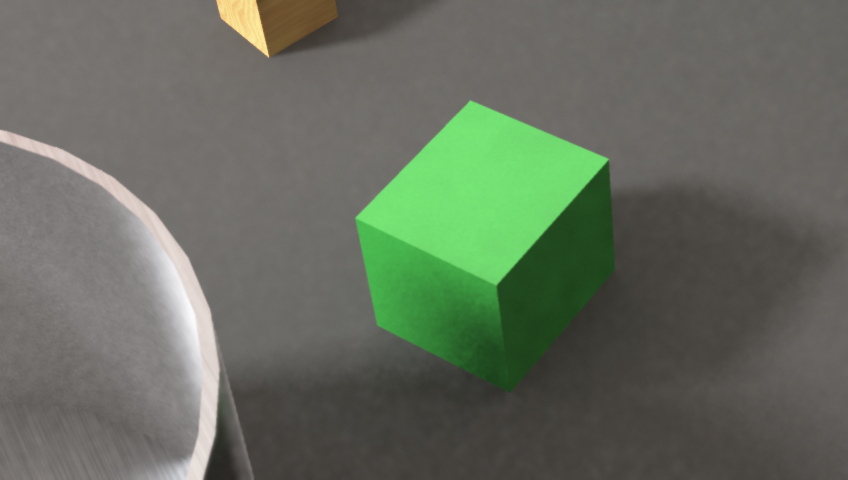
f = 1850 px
### Tell me the distance from the viewpoint to the block at x=489, y=243. Measure in metres. Answer in JSON.
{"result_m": 0.426}

### Depth estimate for the surface at x=529, y=269, please. Measure in metres. Answer in JSON.
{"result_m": 0.428}

### Can you tell how far the surface at x=336, y=126 is from the camera (metres)? Answer in JSON.
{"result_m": 0.517}

### I want to know how far the surface at x=294, y=301 is from the camera. Measure in metres. Answer in JSON.
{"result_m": 0.474}

### How far away from the viewer does the surface at x=403, y=152 sit (metres)? Answer in JSON.
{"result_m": 0.507}

### Where along the depth axis is the surface at x=602, y=420, counting from the camera (metres)? Answer in JSON.
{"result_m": 0.437}

